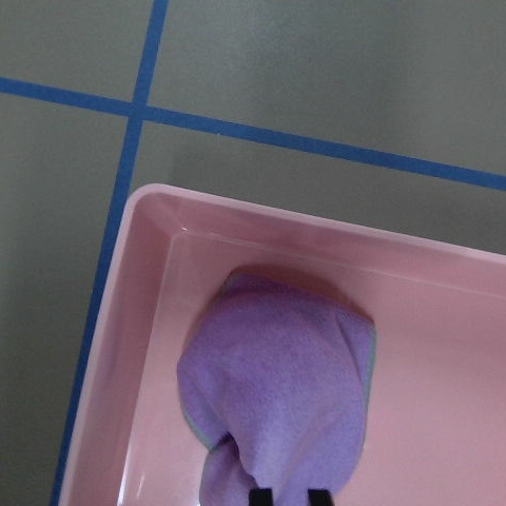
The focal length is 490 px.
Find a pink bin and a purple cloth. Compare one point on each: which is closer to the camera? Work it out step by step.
Pink bin: at (478, 395), depth ~ 32.3 cm
Purple cloth: at (274, 366), depth ~ 25.3 cm
Compare the depths: 25.3 < 32.3
Closer to the camera: purple cloth
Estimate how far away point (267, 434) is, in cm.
23.1
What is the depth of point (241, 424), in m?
0.244
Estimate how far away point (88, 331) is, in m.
0.320
